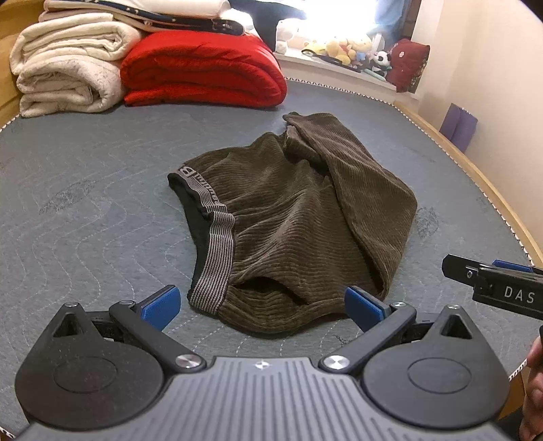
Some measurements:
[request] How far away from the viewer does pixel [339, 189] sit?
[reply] Maybe 18.9 inches.
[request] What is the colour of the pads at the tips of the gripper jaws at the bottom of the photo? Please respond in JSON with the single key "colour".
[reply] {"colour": "blue"}
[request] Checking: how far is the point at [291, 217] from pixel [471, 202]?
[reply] Just about 28.8 inches.
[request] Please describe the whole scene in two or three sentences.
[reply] A dark piece of clothing is spread out in the middle of a bed with a grey sheet and a wooden frame. Folded cream and red textiles are stacked at the far end, near a windowsill that holds soft toys and a red item. Black gripper jaws with blue tips occupy the bottom of the view, and another black device is visible at the right edge.
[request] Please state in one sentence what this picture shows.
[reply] The picture shows a dark garment lying loosely on a bed covered with a grey sheet, with black gripper jaws in the foreground.
